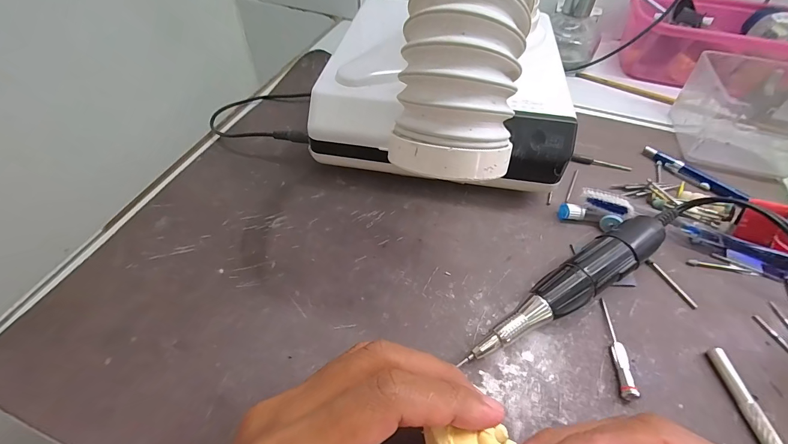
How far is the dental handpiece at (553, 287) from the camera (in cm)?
21.4
